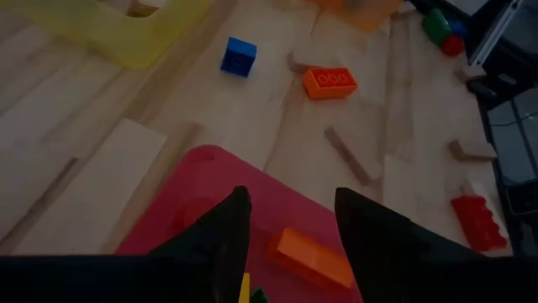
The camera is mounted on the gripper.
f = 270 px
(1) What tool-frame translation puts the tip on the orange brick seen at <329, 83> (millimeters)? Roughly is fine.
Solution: You'd move 62 millimetres right, 22 millimetres up and 248 millimetres forward.
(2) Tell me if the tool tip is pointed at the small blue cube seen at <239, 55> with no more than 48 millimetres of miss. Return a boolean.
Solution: False
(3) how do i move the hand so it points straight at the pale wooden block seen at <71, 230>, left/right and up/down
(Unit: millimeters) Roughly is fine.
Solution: Move the gripper 150 millimetres left and 59 millimetres down.
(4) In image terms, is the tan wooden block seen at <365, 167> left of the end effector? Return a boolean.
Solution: False
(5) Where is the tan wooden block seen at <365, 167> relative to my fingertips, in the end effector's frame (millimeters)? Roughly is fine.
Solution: The hand-frame displacement from the fingertips to the tan wooden block seen at <365, 167> is 93 millimetres right, 61 millimetres down and 180 millimetres forward.
